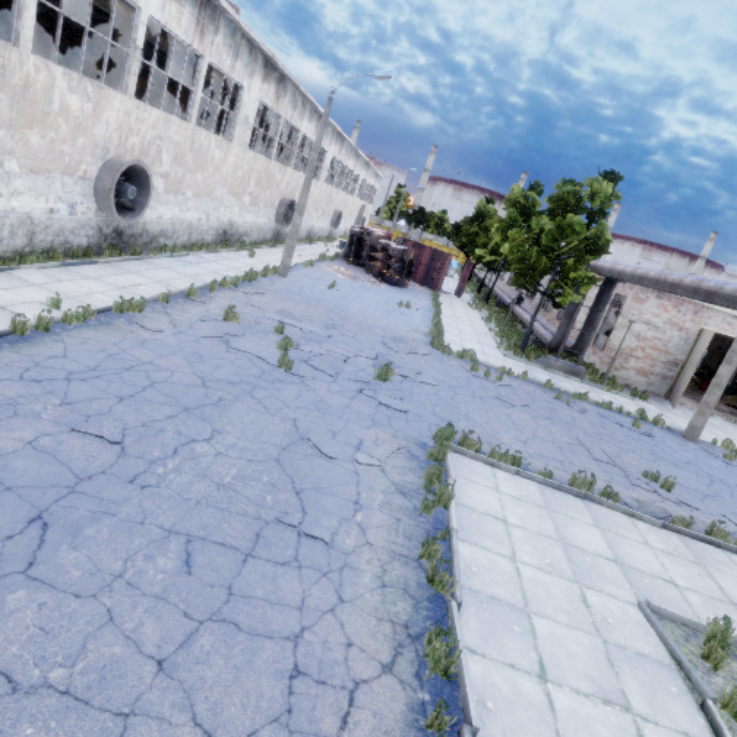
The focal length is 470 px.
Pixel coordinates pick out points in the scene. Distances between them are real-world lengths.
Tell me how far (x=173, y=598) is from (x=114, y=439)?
2.97 meters

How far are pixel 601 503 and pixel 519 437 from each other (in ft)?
8.68

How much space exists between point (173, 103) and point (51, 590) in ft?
172

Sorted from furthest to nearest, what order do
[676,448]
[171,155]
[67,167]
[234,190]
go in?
[234,190] → [171,155] → [676,448] → [67,167]

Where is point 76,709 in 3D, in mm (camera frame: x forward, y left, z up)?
(3896, 2295, -2655)

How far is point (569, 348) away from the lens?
21.8 metres

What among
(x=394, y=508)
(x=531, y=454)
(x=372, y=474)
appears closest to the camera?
(x=394, y=508)

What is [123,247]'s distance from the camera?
17.2 metres

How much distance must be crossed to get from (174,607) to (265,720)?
140 cm

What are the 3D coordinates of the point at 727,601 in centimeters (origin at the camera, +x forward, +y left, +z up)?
(841, -612, -392)

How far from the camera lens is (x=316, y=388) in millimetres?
11316

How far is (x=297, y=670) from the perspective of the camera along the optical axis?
4.78 metres

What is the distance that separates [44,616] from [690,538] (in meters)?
11.4

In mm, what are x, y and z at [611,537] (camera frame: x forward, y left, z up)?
(9194, -4594, -3134)

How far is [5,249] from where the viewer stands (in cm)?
1241

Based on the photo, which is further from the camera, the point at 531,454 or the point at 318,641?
the point at 531,454

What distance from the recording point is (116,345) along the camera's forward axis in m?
10.00

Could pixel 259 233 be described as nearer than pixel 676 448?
No

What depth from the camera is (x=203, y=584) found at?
532 centimetres

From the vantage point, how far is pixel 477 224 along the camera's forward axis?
169ft

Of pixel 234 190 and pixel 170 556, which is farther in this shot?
pixel 234 190

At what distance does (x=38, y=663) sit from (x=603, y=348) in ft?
92.8

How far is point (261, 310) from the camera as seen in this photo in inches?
632
